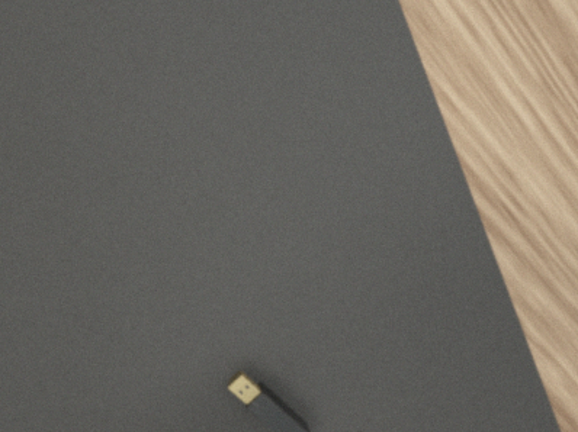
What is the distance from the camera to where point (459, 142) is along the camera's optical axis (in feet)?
0.70

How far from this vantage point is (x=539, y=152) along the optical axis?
219 millimetres

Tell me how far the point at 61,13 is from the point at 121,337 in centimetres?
12.3

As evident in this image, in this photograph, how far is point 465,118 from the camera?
21.1cm

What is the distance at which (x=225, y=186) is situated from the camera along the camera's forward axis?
199 mm

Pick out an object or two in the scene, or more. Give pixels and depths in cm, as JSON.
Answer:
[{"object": "plug", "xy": [270, 409], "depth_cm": 20.3}]

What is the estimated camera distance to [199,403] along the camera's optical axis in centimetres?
21.1

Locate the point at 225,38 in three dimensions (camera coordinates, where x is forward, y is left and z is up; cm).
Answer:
(19.2, 2.3, 6.7)

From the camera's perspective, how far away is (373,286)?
0.704ft

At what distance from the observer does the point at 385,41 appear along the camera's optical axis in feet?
0.66

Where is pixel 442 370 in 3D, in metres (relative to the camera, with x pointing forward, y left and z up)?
(0.227, -0.078, -0.079)

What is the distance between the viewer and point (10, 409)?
7.87 inches
